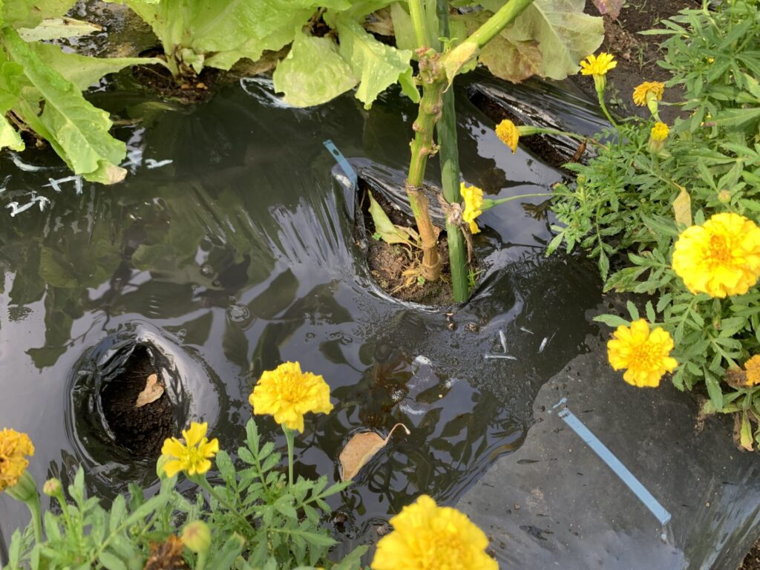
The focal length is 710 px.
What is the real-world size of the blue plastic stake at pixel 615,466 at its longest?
Around 11.6 centimetres, longest side.

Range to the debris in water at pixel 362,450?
Roughly 51.2 centimetres.

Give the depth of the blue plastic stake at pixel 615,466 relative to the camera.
Roughly 51.2 centimetres from the viewpoint.

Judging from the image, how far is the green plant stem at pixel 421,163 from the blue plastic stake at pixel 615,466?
About 25.7 centimetres, straight-line.

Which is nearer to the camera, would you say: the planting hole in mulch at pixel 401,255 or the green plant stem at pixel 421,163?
The green plant stem is the nearer one.

